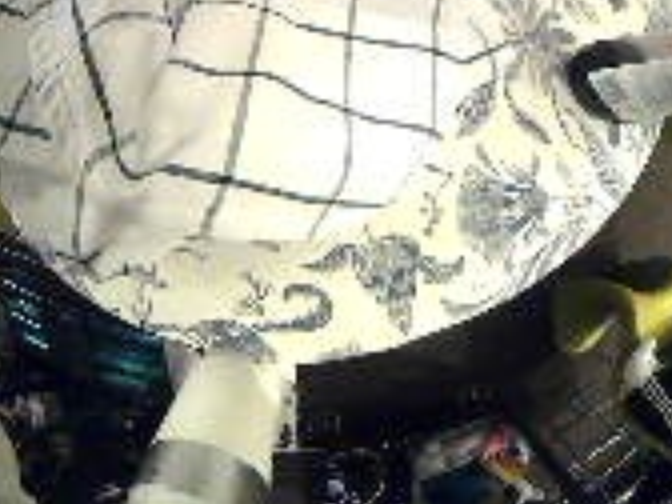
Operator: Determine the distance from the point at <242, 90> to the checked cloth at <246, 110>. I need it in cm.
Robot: roughly 1.2 cm
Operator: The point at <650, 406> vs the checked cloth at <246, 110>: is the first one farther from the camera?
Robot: yes
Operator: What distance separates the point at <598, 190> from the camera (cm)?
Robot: 21.2 cm.
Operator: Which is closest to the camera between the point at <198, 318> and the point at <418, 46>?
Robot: It looks like the point at <418, 46> is nearer.
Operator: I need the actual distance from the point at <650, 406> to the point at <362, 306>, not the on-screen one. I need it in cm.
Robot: Roughly 112.1 cm in a straight line.
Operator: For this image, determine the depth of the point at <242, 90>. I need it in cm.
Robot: 13.1 cm, roughly.
